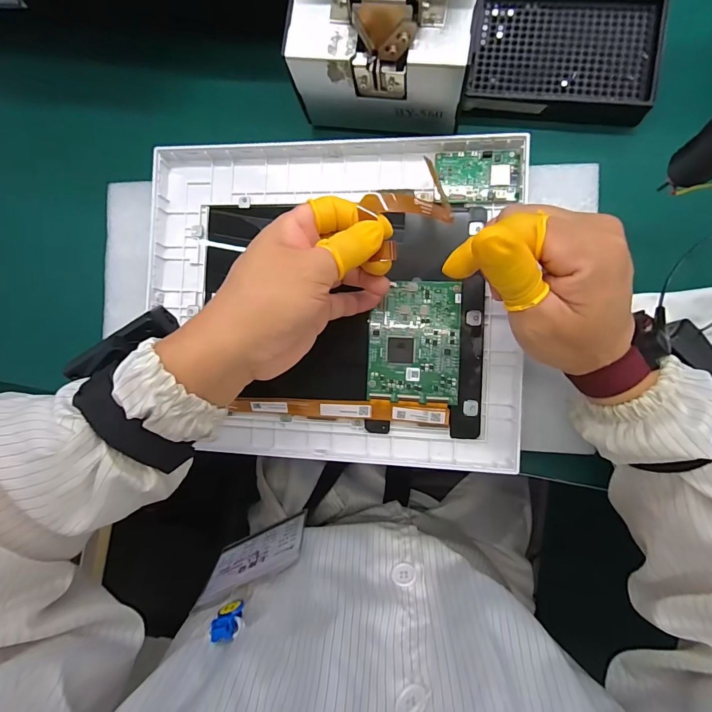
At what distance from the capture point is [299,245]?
0.221m

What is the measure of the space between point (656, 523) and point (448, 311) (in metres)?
0.190

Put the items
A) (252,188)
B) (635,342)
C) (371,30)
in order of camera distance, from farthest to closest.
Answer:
(252,188)
(371,30)
(635,342)

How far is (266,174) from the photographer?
331 mm

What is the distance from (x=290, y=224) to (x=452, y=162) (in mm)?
160

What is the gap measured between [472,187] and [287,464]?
40.3 centimetres

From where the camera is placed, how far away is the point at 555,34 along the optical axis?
0.303 m

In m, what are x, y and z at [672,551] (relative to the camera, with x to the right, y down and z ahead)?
(0.195, 0.120, 0.236)

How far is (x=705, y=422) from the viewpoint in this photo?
0.662ft

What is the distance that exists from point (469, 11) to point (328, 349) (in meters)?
0.296

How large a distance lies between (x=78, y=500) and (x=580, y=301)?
0.903 ft

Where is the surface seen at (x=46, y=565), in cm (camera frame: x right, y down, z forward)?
(-17.6, 11.9, 21.9)

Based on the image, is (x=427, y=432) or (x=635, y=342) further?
(x=427, y=432)

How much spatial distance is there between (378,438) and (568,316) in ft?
0.557

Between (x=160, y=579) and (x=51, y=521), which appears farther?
(x=160, y=579)

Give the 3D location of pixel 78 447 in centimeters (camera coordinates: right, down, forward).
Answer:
(-14.1, 4.6, 19.5)

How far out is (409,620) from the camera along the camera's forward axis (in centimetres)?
27.4

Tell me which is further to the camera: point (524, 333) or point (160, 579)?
point (160, 579)

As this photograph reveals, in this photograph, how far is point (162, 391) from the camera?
19.8 centimetres

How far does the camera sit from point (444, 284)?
0.981 ft

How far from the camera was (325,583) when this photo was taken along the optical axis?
29.7cm

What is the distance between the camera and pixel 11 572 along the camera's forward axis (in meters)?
0.199

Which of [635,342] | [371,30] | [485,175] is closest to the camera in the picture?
[635,342]
